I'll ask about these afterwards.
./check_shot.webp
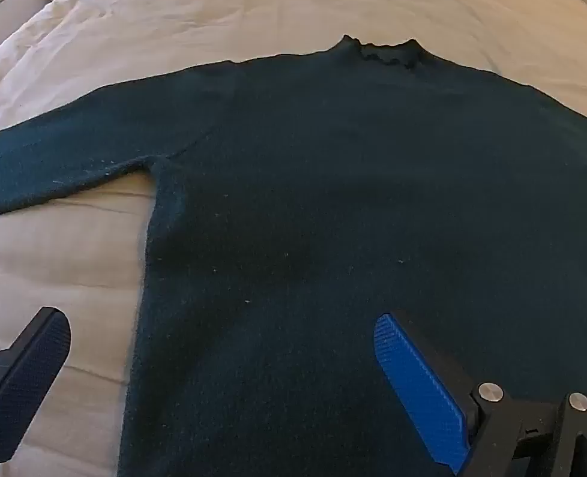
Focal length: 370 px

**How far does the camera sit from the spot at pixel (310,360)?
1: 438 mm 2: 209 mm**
2

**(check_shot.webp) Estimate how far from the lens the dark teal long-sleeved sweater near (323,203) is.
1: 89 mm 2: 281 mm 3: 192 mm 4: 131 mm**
2

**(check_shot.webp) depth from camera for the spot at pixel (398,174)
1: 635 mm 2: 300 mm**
2

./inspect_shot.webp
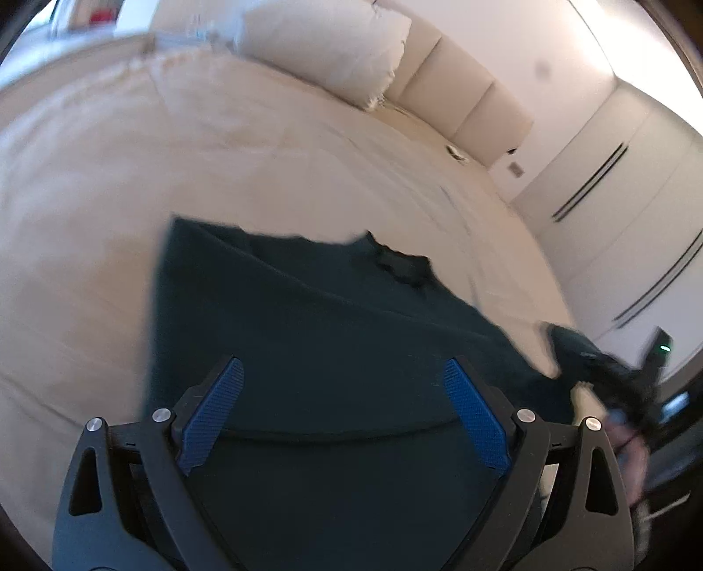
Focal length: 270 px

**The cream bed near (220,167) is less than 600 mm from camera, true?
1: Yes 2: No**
1

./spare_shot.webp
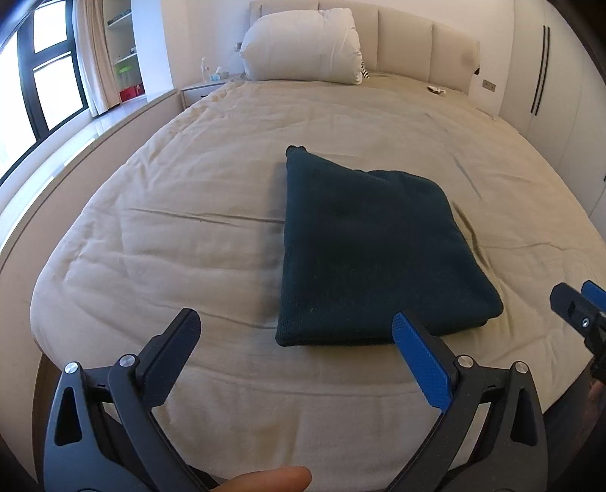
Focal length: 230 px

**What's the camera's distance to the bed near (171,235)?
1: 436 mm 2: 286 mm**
2

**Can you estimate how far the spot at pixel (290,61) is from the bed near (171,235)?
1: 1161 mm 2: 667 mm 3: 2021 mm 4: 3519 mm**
1

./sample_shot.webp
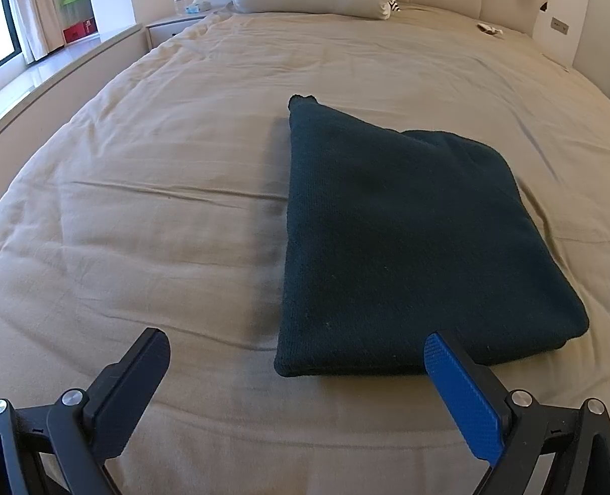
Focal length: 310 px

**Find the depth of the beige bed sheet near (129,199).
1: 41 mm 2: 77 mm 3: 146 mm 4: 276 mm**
4

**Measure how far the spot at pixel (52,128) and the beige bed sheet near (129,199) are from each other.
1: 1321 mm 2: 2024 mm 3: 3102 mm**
1

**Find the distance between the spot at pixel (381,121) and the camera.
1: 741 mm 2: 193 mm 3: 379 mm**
3

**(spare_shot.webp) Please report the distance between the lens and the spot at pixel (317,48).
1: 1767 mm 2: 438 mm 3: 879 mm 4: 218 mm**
3

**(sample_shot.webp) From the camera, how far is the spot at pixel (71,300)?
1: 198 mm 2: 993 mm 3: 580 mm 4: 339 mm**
1

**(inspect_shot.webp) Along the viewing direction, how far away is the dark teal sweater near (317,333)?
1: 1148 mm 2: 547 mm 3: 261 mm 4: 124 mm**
3

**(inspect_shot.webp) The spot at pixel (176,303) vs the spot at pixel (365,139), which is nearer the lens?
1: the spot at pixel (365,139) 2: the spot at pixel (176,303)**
2

